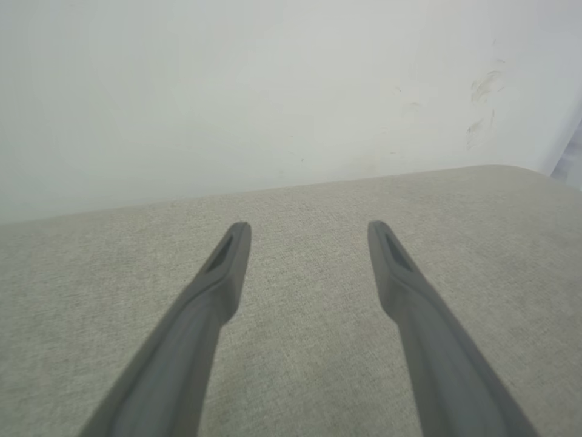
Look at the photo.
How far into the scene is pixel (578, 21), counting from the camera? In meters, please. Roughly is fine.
0.55 m
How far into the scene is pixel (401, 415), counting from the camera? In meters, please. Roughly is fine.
0.15 m
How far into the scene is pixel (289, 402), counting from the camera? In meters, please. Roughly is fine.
0.15 m
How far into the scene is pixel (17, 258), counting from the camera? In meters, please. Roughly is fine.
0.24 m
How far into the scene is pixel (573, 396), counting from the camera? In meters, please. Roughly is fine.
0.16 m
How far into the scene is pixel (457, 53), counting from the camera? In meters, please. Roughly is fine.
0.53 m
